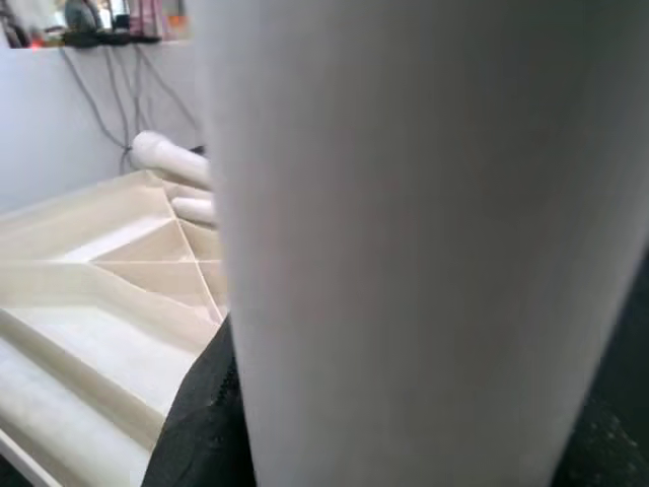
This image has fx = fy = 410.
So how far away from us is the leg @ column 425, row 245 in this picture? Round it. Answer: 0.05 m.
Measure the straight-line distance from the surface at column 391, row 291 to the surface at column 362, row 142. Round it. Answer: 0.02 m.
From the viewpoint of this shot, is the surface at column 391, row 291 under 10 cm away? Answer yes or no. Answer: Yes.
